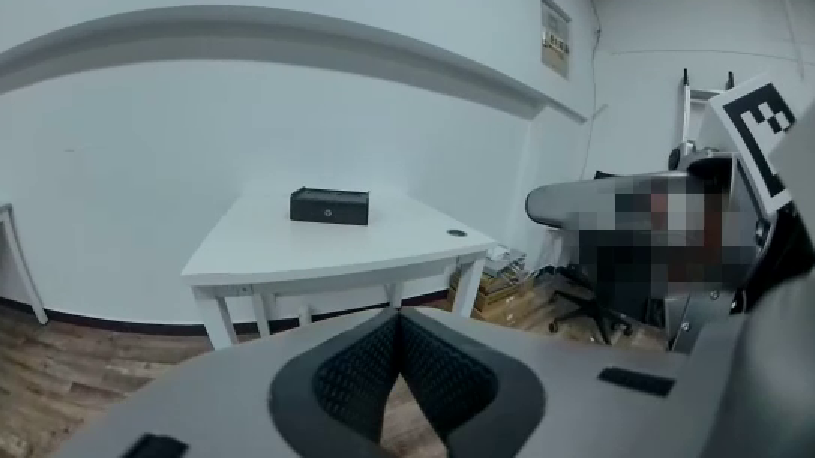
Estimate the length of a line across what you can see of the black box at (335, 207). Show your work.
Physical size ≈ 25.2 cm
Edge pixels: (289, 203), (369, 210)
Apparent size = √((369 - 289)² + (210 - 203)²) = 80 px
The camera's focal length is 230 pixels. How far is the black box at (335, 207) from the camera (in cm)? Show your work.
Depth = focal length · physical size / apparent size = 230 · 25.2 / 80 = 72.5 cm
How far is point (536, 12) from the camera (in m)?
1.116
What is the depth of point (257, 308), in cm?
100.4
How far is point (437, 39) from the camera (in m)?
0.910
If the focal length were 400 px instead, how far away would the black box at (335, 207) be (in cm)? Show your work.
Depth = focal length · physical size / apparent size = 400 · 25.2 / 80 = 126.0 cm
